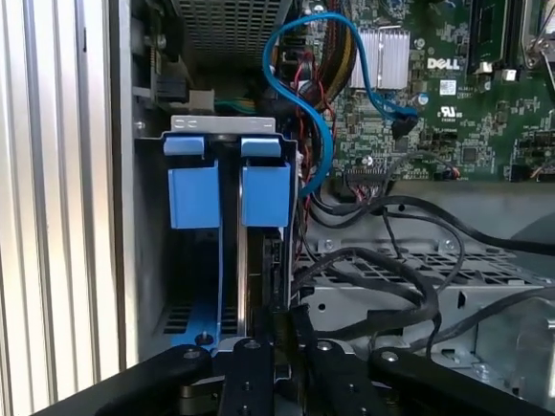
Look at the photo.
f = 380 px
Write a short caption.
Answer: A robot gripper reaches into an open computer case with drive caddies, cables and a circuit board.
What's your best estimate of how long the bright blue plastic carrier at pixel (264, 193) is?
Answer: 39 mm
the bright blue plastic carrier at pixel (264, 193) broader than 9.5 mm
Answer: yes
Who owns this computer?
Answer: The photo doesn't show who owns the computer, so I can't tell.
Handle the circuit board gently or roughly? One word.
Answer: Gently
